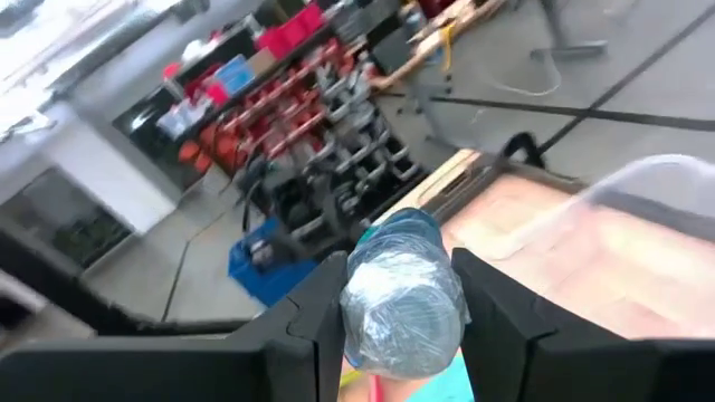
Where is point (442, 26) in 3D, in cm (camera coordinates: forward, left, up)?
(229.8, -53.8, 113.6)

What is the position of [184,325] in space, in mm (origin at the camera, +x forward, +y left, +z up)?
(634, 307, -215)

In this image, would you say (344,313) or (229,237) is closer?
(344,313)

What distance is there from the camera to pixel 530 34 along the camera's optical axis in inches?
140.77

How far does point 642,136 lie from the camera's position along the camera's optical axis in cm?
173.1

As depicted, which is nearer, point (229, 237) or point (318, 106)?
point (318, 106)

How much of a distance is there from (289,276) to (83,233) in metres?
4.294

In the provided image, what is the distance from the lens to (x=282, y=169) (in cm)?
54.7

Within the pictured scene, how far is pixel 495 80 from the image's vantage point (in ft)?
10.585

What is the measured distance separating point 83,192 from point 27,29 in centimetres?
216.7

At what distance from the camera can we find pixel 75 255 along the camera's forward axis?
494.6 cm

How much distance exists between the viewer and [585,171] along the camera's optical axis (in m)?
1.782

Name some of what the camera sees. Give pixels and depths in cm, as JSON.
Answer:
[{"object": "pale cap", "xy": [404, 296], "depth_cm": 7.7}]

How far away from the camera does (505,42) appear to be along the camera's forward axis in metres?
3.810

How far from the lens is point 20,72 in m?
3.487

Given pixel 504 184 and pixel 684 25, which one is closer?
pixel 504 184

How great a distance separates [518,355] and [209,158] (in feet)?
8.916

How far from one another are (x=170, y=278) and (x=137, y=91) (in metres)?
2.406
